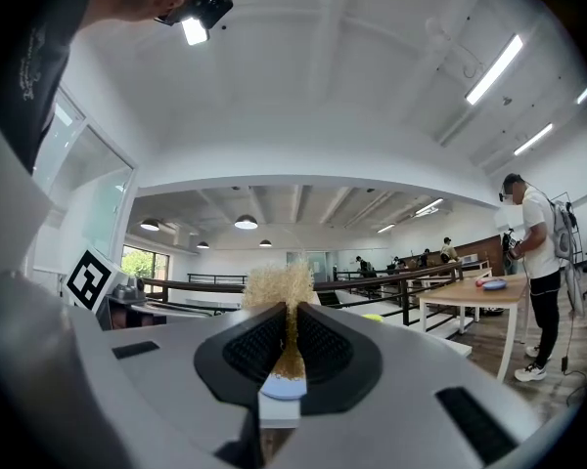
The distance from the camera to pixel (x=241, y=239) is 6654 millimeters.
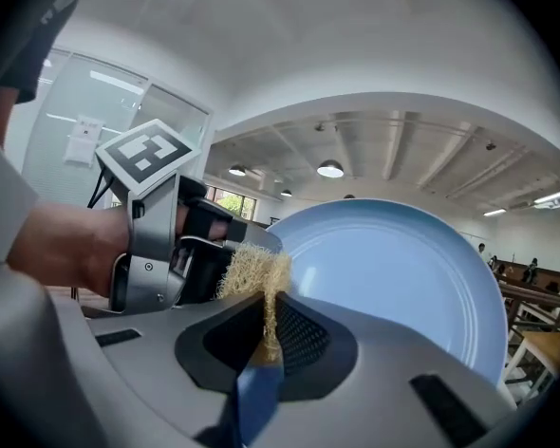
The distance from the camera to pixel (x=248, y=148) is 5154 millimeters.
